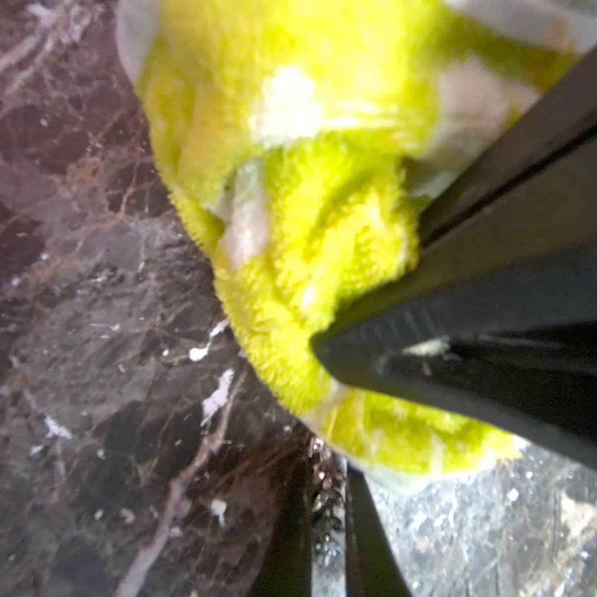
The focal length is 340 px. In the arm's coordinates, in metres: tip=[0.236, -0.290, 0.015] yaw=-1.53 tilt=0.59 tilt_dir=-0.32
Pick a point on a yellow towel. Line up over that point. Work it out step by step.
Yellow towel: at (295, 96)
Where the gripper would land: (325, 470)
Offset right in the picture ≈ -0.017 m
Offset up in the picture ≈ 0.072 m
Picture right, in the arm's axes = (cos(yaw), sin(yaw)) = (cos(-1.53), sin(-1.53)) = (0.041, -0.999)
Picture up, in the arm's axes = (-sin(yaw), cos(yaw)) = (0.999, 0.041)
Move = offset right · picture right + offset up · picture up = -0.017 · (0.041, -0.999) + 0.072 · (0.999, 0.041) = (0.071, 0.020) m
Target = tip + move = (0.236, -0.290) + (0.071, 0.020) = (0.307, -0.270) m
Length of the move = √(0.071² + 0.020²) = 0.074 m
Lined up to begin with (within 0.02 m)? 0.074 ≥ 0.02, so no
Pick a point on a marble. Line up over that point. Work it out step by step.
Marble: at (40, 307)
Where the gripper would land: (325, 470)
Offset right in the picture ≈ -0.075 m
Offset up in the picture ≈ 0.046 m
Picture right, in the arm's axes = (cos(yaw), sin(yaw)) = (cos(-1.53), sin(-1.53)) = (0.041, -0.999)
Picture up, in the arm's axes = (-sin(yaw), cos(yaw)) = (0.999, 0.041)
Move = offset right · picture right + offset up · picture up = -0.075 · (0.041, -0.999) + 0.046 · (0.999, 0.041) = (0.043, 0.077) m
Target = tip + move = (0.236, -0.290) + (0.043, 0.077) = (0.279, -0.213) m
Length of the move = √(0.043² + 0.077²) = 0.088 m
Lined up to begin with (within 0.02 m)? 0.088 ≥ 0.02, so no
